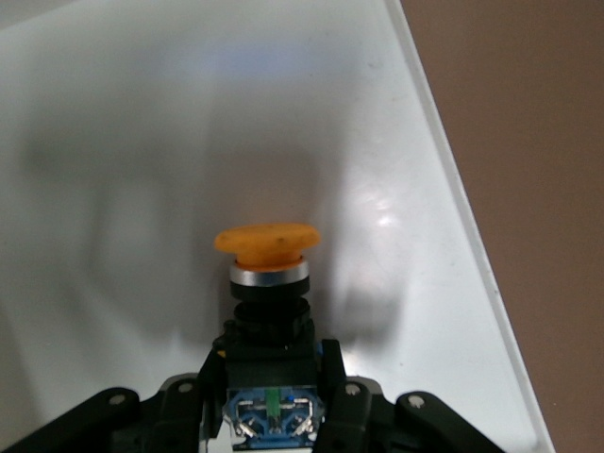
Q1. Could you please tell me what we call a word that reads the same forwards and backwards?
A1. A palindrome

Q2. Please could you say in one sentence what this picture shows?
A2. It shows a black robotic gripper with an orange tip in front of a glossy, empty white surface, with a plain brown area to the right.

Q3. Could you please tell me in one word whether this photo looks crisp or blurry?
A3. Blurry

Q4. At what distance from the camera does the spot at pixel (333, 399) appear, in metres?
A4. 0.111 metres

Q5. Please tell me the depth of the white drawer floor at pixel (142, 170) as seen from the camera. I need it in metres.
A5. 0.153 metres

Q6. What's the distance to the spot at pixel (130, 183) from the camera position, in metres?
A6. 0.153 metres

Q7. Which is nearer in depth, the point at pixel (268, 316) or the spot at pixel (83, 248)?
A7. the point at pixel (268, 316)

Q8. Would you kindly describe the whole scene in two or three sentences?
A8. A black gripper mechanism with an orange, rounded tip and a silver ring reaches up from the bottom of the view, with a blue circuit board visible at its base. Behind it is a shiny white surface with a raised edge, showing soft reflections and shadows. A plain brown area lies beyond that edge on the right.

